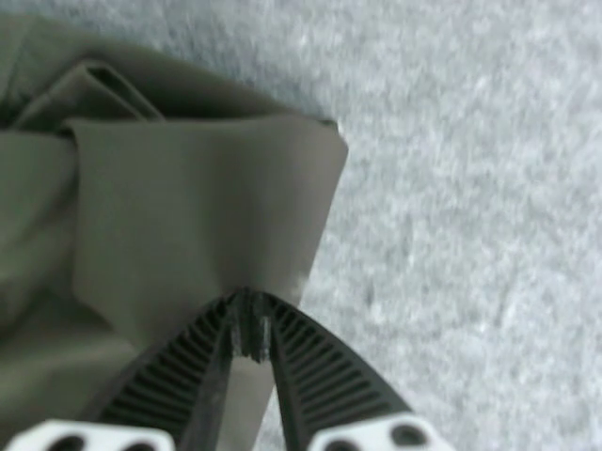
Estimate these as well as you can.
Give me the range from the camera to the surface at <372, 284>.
170 mm
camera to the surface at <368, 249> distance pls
170 mm
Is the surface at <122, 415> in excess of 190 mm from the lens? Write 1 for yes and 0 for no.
0
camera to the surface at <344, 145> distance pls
166 mm
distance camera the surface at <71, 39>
150 mm
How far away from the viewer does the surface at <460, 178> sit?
168 mm
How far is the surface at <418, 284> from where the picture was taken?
170 mm
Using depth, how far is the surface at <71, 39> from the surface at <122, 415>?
131 mm
